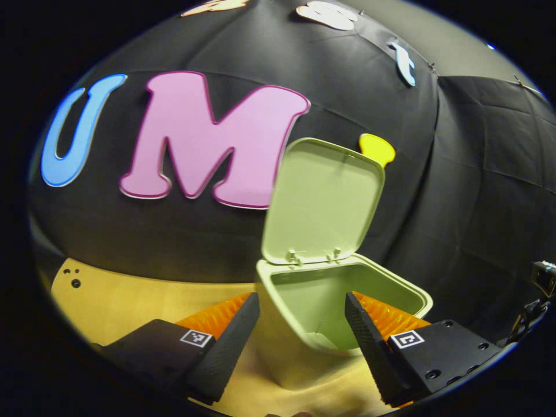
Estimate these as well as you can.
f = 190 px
1. Which is farther away in this picture, point x=234, y=153 or point x=227, y=335?
Point x=234, y=153
2. Which of point x=193, y=241 and point x=171, y=105 is at the greater distance from the camera?
Point x=193, y=241
3. Camera distance of point x=224, y=123?
About 0.324 metres
4. Point x=246, y=173 — depth?
About 0.377 metres
5. From this vantage point, how far off is point x=182, y=300?
About 0.411 metres
